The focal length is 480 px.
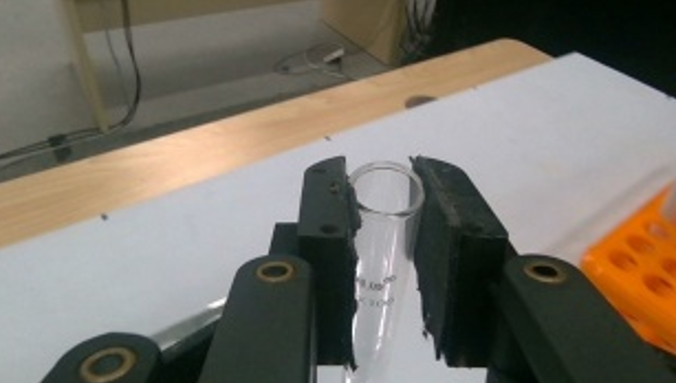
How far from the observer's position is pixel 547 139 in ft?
1.537

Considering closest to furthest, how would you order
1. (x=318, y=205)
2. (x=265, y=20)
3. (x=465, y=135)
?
(x=318, y=205) → (x=465, y=135) → (x=265, y=20)

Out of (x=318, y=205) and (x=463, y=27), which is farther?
(x=463, y=27)

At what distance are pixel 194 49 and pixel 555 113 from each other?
1.822m

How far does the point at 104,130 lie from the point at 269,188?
1399mm

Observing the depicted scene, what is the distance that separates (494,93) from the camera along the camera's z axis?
529 mm

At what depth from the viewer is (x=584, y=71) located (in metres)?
0.586

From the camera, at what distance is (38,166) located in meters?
1.422

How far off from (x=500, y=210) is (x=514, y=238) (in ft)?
0.102

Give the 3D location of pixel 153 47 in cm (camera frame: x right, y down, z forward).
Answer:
(-78.8, -61.5, 202.0)

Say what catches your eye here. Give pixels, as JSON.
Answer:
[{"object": "clear uncapped tube", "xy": [377, 282]}]

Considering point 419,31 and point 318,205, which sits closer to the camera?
point 318,205

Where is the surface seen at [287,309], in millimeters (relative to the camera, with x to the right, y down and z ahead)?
(-7, 16, 66)

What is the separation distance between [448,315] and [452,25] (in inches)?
60.33

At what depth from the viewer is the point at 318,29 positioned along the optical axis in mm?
2256

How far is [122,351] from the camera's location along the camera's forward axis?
62 mm

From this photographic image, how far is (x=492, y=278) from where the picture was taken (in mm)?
81

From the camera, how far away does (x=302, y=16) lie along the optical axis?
2.367 meters
